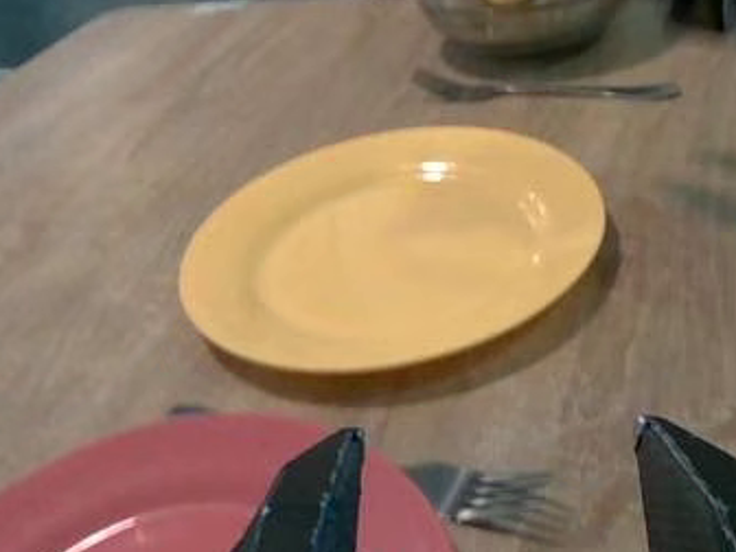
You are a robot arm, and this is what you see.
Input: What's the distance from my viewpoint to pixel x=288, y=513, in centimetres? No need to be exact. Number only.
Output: 9
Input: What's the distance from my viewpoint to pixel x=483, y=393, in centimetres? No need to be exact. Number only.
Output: 37
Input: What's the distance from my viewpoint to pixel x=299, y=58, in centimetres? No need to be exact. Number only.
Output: 74
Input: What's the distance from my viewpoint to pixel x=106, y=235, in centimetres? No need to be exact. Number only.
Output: 56
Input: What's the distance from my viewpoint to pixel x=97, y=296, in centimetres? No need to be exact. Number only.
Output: 50
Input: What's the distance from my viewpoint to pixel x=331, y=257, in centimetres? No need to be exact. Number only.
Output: 48
